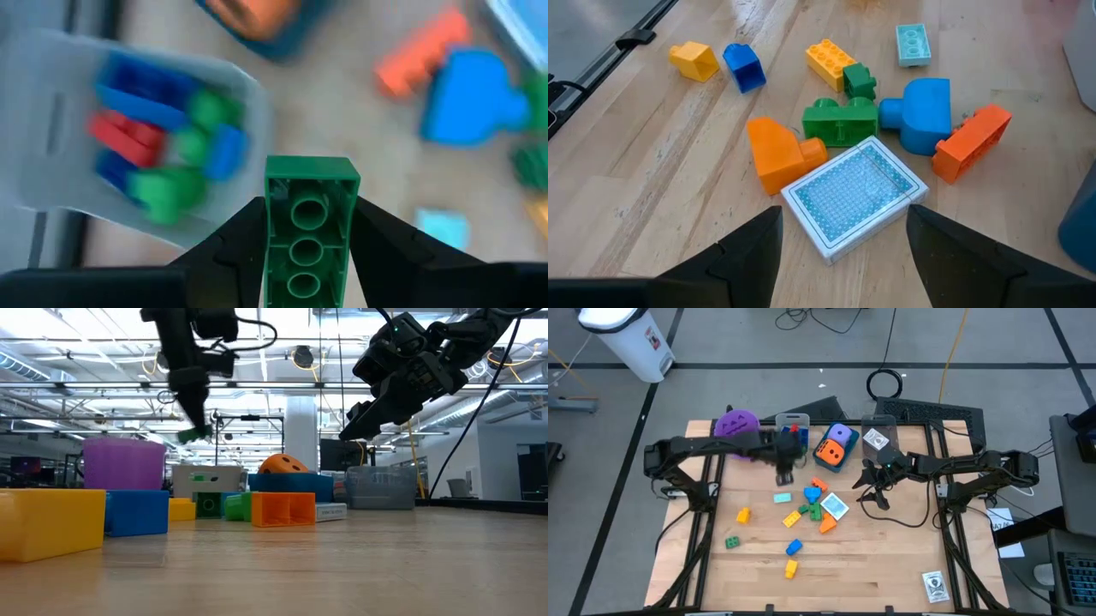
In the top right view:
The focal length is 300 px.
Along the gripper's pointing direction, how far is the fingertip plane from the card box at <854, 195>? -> 4.0 in.
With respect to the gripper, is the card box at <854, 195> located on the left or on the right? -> Right.
